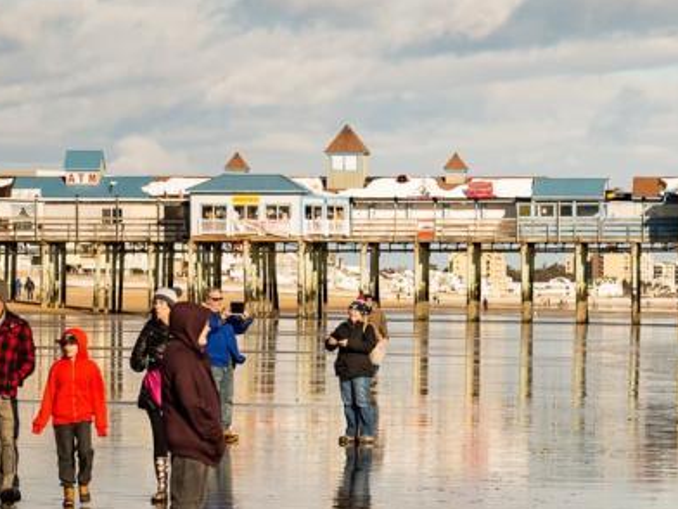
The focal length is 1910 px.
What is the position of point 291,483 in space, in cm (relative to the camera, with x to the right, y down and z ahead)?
(-46, 229, 1927)

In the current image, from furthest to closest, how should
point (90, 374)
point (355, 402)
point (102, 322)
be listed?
point (102, 322)
point (355, 402)
point (90, 374)

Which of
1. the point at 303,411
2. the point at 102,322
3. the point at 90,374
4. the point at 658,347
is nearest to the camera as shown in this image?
the point at 90,374

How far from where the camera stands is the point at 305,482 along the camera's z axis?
19.4m

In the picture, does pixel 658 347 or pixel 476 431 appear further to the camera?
pixel 658 347

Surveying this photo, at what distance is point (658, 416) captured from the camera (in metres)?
29.2

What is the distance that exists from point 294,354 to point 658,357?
1010 cm

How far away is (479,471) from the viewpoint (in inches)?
810

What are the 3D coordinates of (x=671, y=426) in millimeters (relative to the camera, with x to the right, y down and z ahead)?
(4786, 2494, 27177)

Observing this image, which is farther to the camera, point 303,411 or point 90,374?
point 303,411

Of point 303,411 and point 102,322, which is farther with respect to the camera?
point 102,322

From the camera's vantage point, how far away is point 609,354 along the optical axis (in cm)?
5539

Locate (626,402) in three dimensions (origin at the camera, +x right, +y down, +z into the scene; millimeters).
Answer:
(4948, 2561, 32582)

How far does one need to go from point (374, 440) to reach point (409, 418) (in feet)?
16.3

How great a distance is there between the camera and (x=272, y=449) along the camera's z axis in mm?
23151

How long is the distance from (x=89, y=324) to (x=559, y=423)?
179 ft

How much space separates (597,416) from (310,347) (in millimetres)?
28864

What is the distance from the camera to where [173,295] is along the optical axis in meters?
17.9

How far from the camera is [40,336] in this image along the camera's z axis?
6598cm

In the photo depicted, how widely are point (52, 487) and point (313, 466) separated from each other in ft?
10.5

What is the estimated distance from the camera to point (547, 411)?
3021 centimetres

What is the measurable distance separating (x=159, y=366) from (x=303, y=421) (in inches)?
484

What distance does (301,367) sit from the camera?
44.4 m
